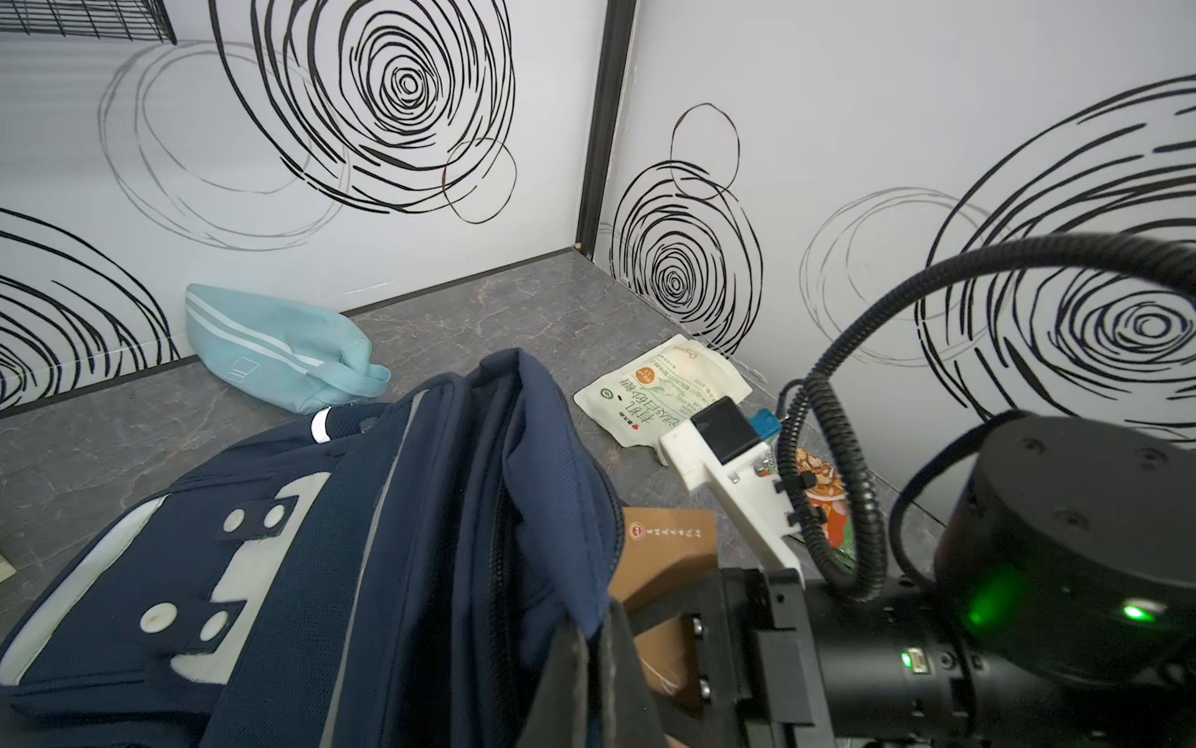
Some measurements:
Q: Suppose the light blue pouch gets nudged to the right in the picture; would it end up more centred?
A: yes
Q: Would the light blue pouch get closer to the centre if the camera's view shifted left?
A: yes
